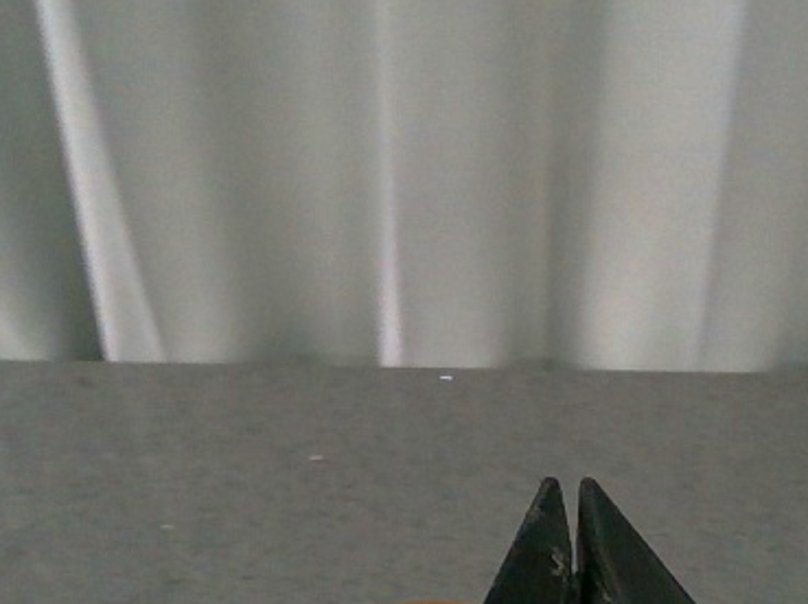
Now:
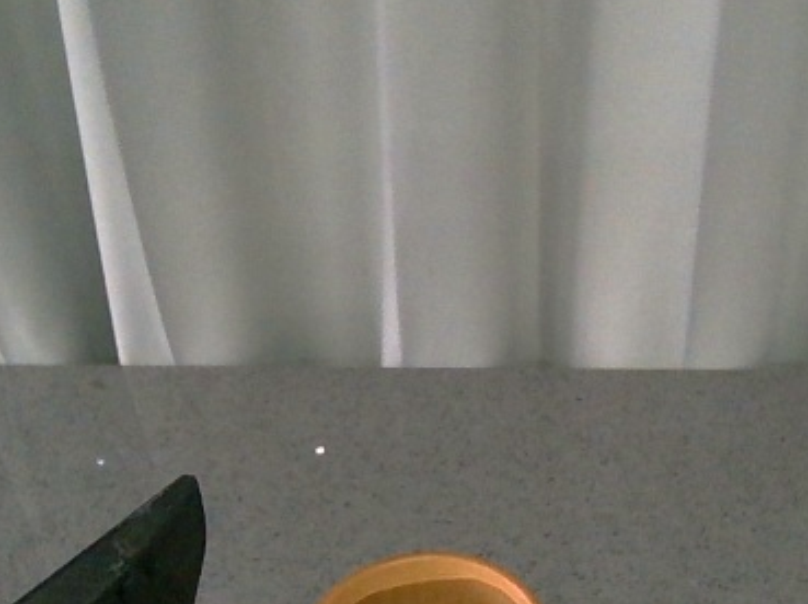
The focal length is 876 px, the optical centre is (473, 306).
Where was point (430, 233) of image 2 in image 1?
[432, 229]
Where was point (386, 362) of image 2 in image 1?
[385, 361]
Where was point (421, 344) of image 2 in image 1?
[421, 343]
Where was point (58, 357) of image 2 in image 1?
[42, 353]
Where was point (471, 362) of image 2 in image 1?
[474, 362]
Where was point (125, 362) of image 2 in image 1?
[113, 358]
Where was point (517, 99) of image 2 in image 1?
[526, 90]
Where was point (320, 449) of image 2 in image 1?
[316, 456]
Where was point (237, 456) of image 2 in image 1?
[229, 463]
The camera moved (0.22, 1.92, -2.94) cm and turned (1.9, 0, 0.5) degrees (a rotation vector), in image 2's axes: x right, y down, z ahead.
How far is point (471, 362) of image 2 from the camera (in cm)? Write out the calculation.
In image 1: (474, 362)
Lens distortion: small
Without the rotation = (474, 362) rotated by (-1.9, 0, -0.5) degrees = (475, 391)
Disparity in y = 391 − 362 = 29 px
Pixels from centre = 391 − 306 = 85 px
Depth = (focal length × move down − pixels from centre × move ahead) / disparity = (876 × 1.92 − 85 × (-2.94)) / 29 = (1681.92 − (-249.9)) / 29 = 1931.82 / 29 = 66.6 cm
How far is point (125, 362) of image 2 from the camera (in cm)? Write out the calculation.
In image 1: (113, 358)
Lens distortion: small
Without the rotation = (113, 358) rotated by (-1.9, 0, -0.5) degrees = (113, 390)
Disparity in y = 390 − 362 = 28 px
Pixels from centre = 390 − 306 = 84 px
Depth = (focal length × move down − pixels from centre × move ahead) / disparity = (876 × 1.92 − 84 × (-2.94)) / 28 = (1681.92 − (-246.96)) / 28 = 1928.88 / 28 = 68.9 cm
